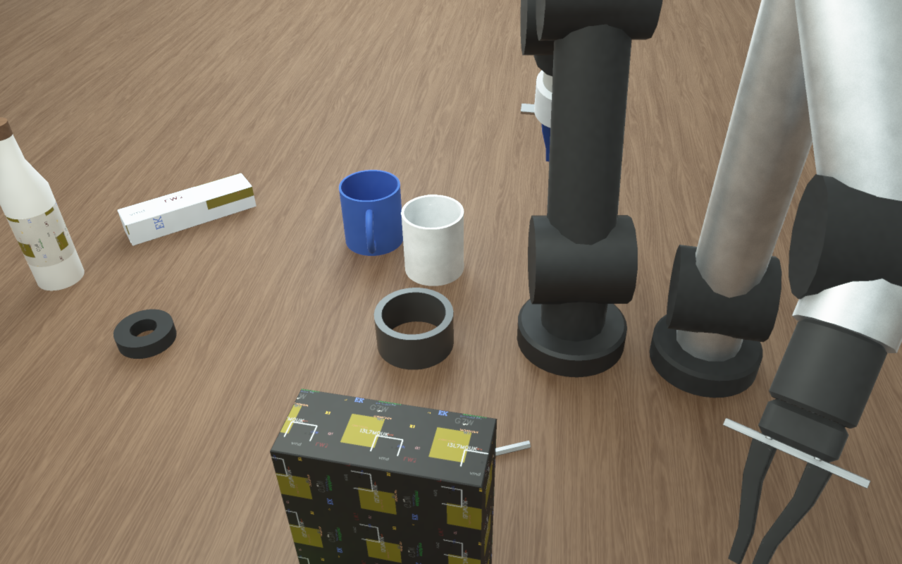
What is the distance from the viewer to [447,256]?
37.80 inches

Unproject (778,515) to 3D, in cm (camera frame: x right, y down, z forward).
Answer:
(31.3, 22.3, 70.5)

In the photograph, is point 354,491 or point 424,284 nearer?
point 354,491

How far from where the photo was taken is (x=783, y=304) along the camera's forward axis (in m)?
0.946

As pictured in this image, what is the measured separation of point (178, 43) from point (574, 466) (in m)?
1.407

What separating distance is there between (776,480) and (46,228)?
904 mm

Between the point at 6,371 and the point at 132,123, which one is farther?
the point at 132,123

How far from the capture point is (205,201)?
1.092m

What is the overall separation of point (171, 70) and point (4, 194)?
0.749 meters

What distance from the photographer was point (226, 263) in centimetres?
103.1

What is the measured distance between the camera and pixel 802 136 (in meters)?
0.624

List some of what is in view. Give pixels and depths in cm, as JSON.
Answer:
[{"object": "box", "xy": [187, 209], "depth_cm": 108.2}]

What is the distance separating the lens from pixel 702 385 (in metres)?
0.809

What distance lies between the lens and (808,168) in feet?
3.967

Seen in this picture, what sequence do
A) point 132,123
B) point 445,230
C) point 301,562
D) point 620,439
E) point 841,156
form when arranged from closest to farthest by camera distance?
1. point 841,156
2. point 301,562
3. point 620,439
4. point 445,230
5. point 132,123

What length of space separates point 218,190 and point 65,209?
251 mm

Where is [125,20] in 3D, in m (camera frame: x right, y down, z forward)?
(-0.803, -0.645, 1.815)

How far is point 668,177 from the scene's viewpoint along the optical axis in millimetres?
1195
